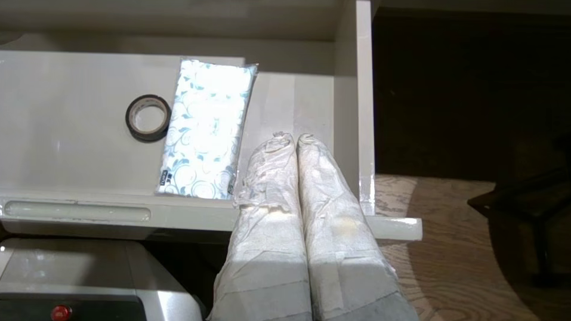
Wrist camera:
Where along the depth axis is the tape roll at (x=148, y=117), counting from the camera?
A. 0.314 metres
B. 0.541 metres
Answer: B
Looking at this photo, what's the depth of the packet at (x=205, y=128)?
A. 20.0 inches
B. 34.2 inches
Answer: A
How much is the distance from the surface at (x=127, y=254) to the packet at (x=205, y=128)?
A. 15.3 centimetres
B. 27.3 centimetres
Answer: B
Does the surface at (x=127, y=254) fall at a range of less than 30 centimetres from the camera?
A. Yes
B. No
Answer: B
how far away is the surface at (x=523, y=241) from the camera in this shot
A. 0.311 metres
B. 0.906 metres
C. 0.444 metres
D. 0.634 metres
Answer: B
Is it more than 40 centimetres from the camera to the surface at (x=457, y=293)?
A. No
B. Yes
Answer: B
